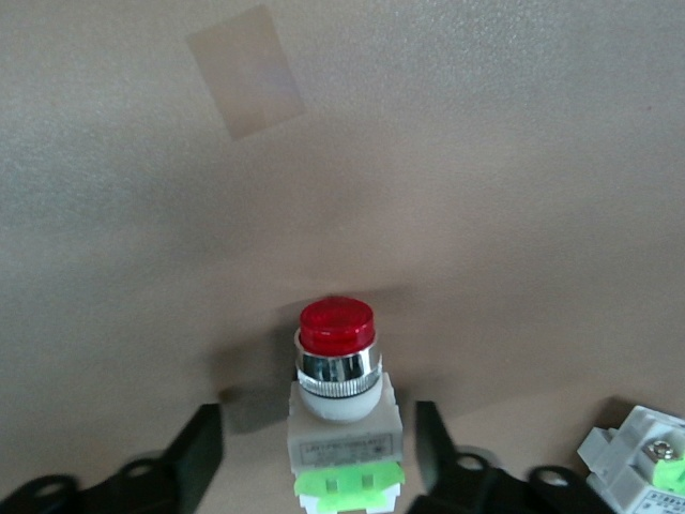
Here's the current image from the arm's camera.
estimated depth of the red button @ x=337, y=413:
13.3 cm
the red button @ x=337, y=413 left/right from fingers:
right: 0.8 cm
